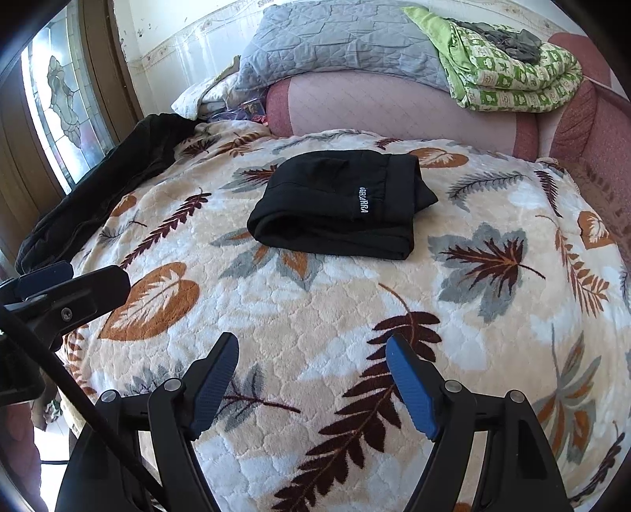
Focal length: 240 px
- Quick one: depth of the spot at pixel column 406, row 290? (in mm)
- It's 217 millimeters away.
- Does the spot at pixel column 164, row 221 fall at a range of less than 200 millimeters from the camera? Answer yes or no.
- No
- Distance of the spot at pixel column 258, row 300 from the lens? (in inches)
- 9.1 inches.
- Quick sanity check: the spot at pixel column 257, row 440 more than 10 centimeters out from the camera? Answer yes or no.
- Yes
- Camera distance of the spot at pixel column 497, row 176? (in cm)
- It's roughly 32.6 centimeters from the lens.
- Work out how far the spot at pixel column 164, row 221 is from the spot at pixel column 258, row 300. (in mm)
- That's roughly 271 millimeters.
